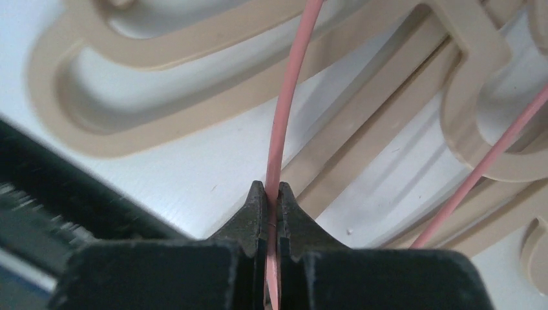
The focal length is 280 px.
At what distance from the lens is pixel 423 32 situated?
0.154m

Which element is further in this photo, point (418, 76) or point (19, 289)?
point (19, 289)

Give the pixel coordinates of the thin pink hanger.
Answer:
[285, 108]

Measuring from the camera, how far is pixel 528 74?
166mm

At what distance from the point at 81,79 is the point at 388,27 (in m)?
0.185

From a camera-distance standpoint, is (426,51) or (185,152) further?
(185,152)

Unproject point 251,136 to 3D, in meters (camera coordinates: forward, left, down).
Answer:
(0.178, 0.016, -0.012)

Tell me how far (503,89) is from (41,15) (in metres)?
0.278

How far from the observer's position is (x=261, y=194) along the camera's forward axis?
120mm

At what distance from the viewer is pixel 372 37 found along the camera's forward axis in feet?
0.524

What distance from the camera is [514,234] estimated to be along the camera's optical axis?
193 mm

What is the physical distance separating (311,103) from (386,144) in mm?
54

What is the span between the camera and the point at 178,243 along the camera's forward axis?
3.4 centimetres

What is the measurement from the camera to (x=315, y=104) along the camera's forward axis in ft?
0.564

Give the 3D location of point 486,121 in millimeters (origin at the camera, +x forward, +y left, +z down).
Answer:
(173, -132, -21)

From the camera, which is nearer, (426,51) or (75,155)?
(426,51)

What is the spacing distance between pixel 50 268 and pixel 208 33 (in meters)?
0.204

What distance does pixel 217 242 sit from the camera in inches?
1.34
